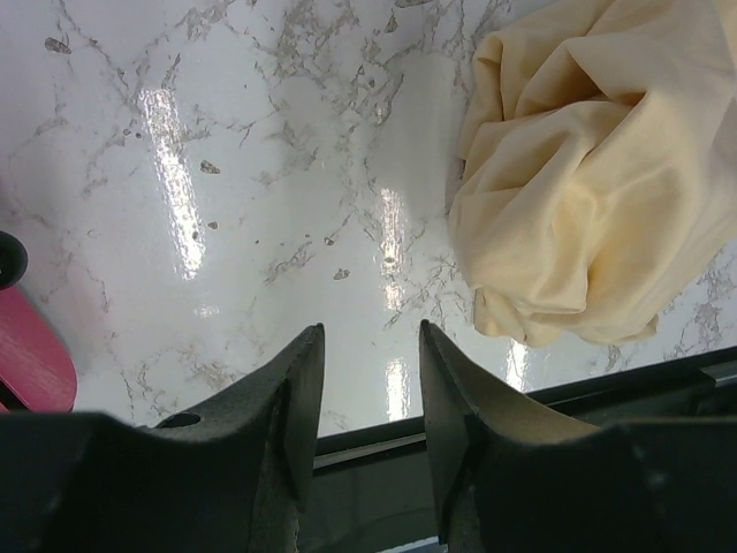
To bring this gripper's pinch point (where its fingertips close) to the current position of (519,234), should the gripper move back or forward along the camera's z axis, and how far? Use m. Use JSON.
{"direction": "forward", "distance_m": 0.037}

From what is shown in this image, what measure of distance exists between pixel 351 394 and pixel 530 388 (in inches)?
6.34

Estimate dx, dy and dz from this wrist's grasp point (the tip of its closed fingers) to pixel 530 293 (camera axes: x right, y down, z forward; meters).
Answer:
(0.073, -0.012, 0.059)

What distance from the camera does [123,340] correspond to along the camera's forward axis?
0.282 metres

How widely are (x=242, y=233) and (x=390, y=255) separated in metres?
0.097

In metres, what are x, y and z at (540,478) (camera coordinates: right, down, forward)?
(0.018, 0.022, 0.049)

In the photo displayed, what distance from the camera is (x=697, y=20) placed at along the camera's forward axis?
0.650ft

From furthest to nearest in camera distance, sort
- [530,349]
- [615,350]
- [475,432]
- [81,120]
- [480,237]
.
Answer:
[615,350]
[530,349]
[81,120]
[480,237]
[475,432]

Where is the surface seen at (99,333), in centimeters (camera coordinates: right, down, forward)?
(-17.0, 3.4, 27.6)

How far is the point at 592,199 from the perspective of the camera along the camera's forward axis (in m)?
0.197

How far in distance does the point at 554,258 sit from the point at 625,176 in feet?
0.147

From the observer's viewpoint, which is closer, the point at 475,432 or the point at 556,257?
the point at 475,432

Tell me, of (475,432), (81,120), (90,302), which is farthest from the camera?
(90,302)

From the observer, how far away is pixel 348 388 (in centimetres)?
34.3

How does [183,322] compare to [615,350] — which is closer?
[183,322]

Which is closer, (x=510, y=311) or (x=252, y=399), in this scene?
(x=252, y=399)

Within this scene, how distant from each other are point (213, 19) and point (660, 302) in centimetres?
29.2

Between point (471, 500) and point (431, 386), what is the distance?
49 mm

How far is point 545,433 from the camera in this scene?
67 millimetres

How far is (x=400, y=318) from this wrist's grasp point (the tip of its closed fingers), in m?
0.180

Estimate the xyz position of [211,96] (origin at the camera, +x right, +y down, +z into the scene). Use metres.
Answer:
(-0.087, -0.096, 0.237)

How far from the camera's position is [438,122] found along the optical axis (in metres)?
0.274

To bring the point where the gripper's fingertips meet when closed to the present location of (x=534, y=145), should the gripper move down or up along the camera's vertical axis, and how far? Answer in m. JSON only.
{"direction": "up", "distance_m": 0.074}

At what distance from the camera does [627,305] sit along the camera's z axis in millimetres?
232

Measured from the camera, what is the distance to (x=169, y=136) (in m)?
0.240

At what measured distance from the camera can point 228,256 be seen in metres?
0.276

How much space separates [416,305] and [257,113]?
0.543 ft
